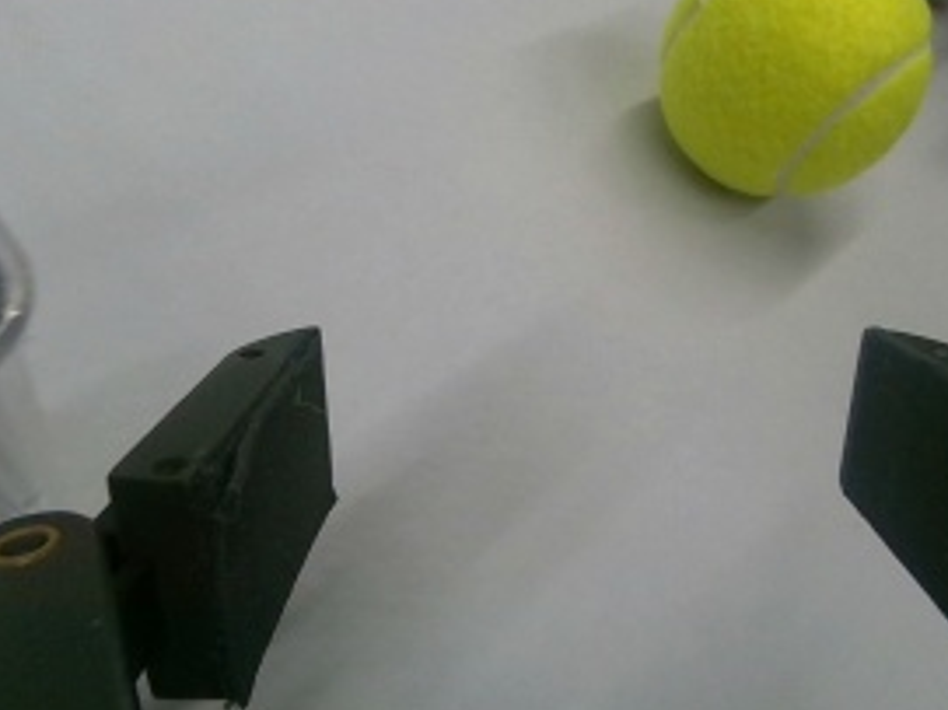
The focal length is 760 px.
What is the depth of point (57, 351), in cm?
13.3
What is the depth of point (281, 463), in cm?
8.2
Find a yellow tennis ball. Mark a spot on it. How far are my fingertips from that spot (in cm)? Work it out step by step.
Where the fingertips would meet: pixel (579, 410), depth: about 11.2 cm
Yellow tennis ball: pixel (795, 68), depth: about 16.8 cm
Ahead = object depth - fingertip depth = 16.8 - 11.2 = 5.6 cm
Right of the fingertips: about 5.4 cm
Down from the fingertips: about -7.3 cm
Straight-line distance = sqrt(ahead^2 + right^2 + down^2) = sqrt(5.6^2 + 5.4^2 + (-7.3)^2) = 10.7 cm
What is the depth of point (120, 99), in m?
0.164
